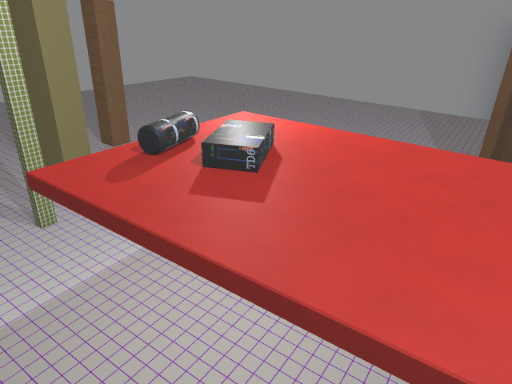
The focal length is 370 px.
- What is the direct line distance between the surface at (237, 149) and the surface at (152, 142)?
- 16.0 centimetres
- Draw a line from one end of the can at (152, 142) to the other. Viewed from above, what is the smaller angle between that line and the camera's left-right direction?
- 68°
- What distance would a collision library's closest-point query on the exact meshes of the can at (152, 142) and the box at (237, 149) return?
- 5.6 centimetres
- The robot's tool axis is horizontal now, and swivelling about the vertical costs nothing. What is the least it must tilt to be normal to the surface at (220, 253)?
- 90°
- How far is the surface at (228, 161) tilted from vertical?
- 0°
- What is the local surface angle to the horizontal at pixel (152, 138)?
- 90°
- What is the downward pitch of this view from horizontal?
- 25°
